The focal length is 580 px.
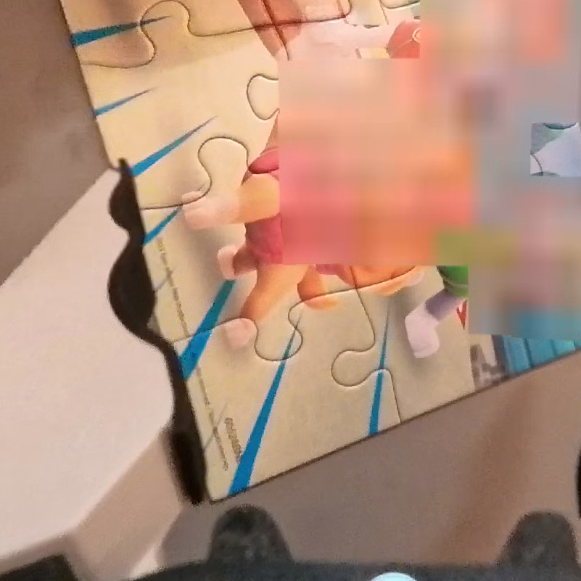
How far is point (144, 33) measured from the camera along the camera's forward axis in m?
0.177

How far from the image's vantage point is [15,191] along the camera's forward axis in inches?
6.96

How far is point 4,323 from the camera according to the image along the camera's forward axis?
0.094 metres

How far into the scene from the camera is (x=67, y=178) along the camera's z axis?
0.584 ft

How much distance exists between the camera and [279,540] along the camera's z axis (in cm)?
6.5

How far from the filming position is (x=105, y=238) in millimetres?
108

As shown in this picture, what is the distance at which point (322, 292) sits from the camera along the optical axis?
0.185 m

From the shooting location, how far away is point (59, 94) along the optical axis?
0.579 ft
